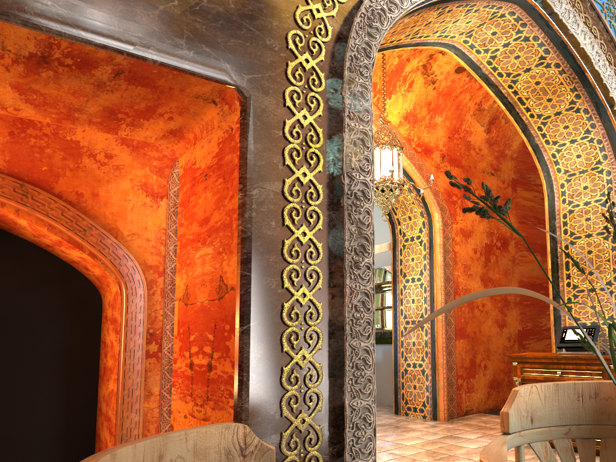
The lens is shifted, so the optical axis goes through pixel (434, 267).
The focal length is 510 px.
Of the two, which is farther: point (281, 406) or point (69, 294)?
point (69, 294)

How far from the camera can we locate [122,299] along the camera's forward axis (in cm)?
506

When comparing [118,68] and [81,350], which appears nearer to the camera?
[118,68]

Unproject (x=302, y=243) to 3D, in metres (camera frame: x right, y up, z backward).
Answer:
(-0.73, 0.14, -2.88)

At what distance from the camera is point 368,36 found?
3260 millimetres

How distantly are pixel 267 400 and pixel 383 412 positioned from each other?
248 inches

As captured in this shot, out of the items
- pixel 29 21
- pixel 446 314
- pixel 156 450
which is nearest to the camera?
pixel 156 450

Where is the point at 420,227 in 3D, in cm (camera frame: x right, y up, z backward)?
(-20, 66, -832)

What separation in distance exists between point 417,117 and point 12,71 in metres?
5.80

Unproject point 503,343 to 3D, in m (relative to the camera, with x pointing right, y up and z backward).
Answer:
(1.27, -1.31, -8.87)

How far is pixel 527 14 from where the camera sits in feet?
16.1

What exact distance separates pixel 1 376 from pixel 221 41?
4.45 m

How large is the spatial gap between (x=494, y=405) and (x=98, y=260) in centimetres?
610

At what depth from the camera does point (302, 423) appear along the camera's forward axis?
278 centimetres

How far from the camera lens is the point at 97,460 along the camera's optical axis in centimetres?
101

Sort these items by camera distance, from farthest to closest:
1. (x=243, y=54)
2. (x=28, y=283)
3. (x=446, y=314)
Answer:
1. (x=446, y=314)
2. (x=28, y=283)
3. (x=243, y=54)

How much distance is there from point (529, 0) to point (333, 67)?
2505 millimetres

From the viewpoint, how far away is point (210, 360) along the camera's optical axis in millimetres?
2875

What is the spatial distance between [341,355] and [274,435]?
559 mm

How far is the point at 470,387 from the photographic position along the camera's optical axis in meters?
8.21

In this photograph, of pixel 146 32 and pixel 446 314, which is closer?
pixel 146 32

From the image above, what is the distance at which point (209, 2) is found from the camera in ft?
8.76

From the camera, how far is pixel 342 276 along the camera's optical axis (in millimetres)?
3046
